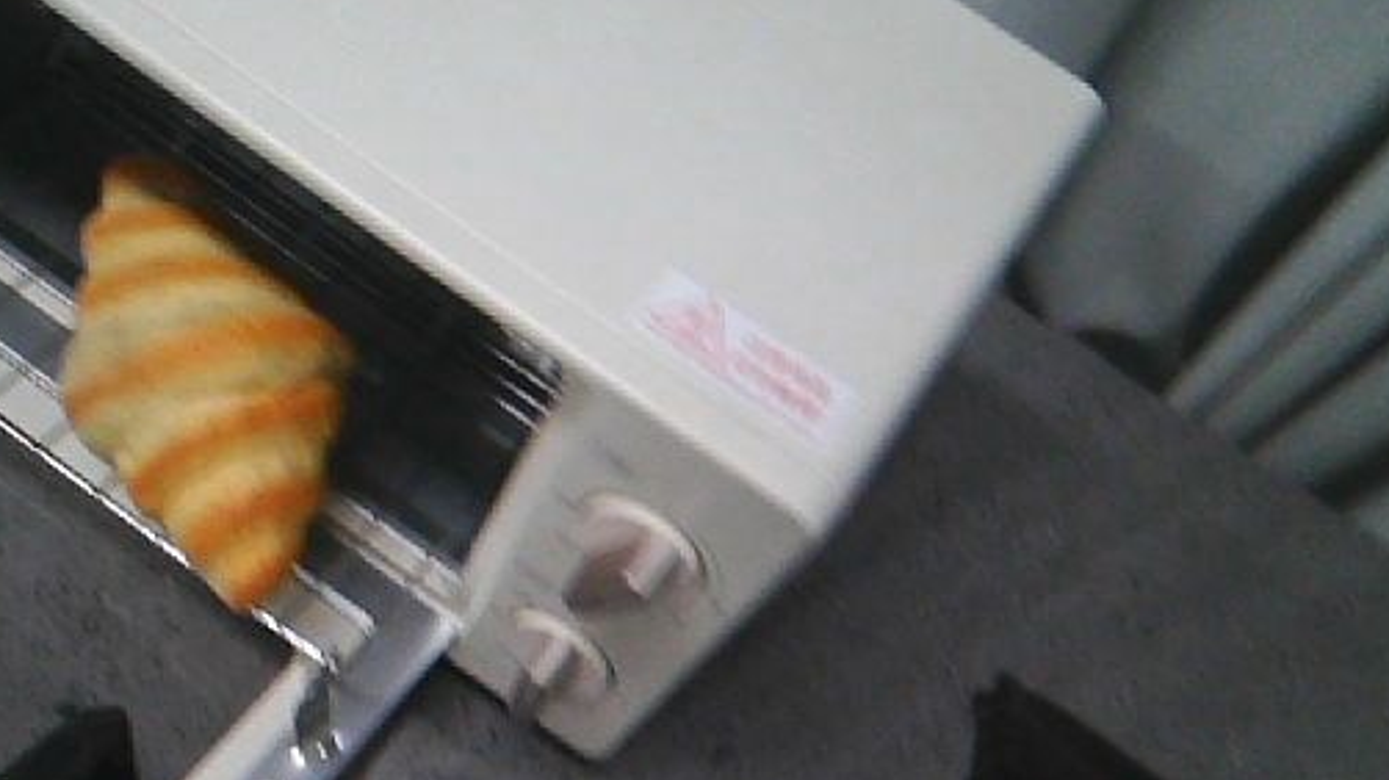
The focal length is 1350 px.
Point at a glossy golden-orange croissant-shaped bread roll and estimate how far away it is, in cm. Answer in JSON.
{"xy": [203, 377], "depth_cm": 36.9}
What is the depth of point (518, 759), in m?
0.464
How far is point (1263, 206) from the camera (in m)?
0.593
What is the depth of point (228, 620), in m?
0.460
